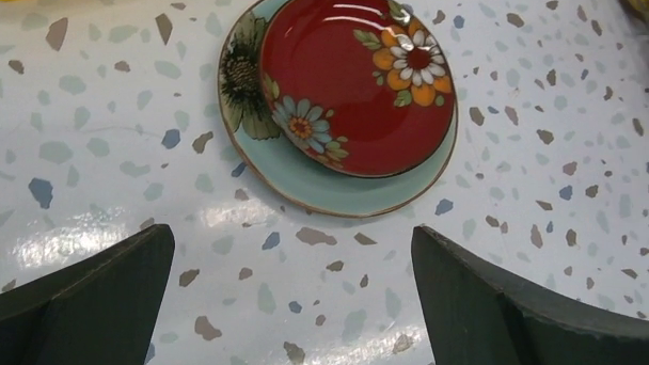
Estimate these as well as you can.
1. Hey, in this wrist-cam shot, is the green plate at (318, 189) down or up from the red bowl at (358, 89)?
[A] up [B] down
[B]
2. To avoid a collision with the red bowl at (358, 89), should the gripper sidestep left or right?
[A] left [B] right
[A]
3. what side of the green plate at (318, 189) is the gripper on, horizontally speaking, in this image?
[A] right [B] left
[B]
